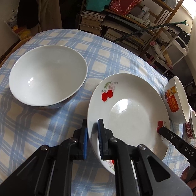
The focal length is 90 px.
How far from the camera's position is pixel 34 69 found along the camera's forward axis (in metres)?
0.12

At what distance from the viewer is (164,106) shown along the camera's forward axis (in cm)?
17.4

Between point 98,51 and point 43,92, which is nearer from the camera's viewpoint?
point 43,92

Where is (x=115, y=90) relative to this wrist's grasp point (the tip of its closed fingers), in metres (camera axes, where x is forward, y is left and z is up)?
(0.036, -0.039, 0.049)

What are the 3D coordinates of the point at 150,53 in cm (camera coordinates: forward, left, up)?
(67.5, -48.2, 40.4)

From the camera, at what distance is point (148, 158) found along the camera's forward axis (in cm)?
5.5

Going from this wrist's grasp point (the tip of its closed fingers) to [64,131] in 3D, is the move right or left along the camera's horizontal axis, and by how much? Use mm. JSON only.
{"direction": "left", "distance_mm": 40}

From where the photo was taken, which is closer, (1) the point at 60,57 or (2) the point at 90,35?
(1) the point at 60,57

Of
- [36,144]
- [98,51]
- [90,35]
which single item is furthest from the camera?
[90,35]

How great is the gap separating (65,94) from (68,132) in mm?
56

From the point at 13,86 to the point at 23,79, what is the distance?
0.03 metres

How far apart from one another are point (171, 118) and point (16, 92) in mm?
316

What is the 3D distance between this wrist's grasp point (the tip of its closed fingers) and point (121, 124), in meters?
0.06

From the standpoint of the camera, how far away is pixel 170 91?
174 mm

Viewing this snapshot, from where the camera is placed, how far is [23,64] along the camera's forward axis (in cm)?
10.2

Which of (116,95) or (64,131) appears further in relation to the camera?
(116,95)

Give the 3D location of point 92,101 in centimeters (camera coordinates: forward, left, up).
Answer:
(12.8, 0.8, -0.5)

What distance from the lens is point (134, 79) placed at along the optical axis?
0.18 meters

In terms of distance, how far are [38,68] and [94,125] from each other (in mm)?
128

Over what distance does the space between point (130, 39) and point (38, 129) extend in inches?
35.46

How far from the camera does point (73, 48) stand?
0.19 m

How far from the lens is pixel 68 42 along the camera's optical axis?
0.20 m

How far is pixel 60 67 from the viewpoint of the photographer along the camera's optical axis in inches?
5.57

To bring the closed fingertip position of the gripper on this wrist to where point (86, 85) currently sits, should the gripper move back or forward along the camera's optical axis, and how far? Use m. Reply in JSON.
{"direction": "forward", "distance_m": 0.029}

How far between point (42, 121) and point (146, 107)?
0.20 m

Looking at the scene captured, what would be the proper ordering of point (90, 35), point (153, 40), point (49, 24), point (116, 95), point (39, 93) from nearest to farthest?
point (39, 93), point (116, 95), point (90, 35), point (49, 24), point (153, 40)

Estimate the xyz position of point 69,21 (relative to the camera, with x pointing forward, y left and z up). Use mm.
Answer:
(602, 248, 692)
